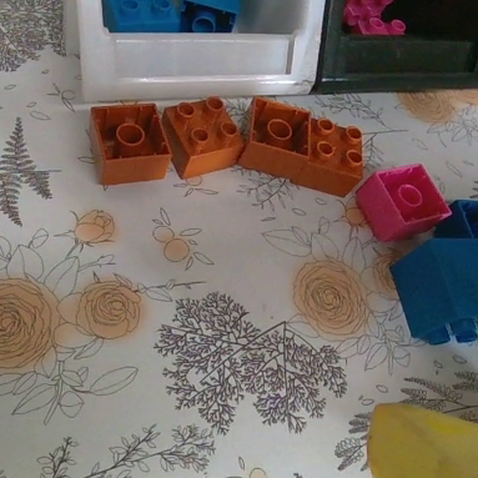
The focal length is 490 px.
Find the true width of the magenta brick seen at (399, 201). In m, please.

0.038 metres

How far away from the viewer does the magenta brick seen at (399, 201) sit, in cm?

24.2 centimetres

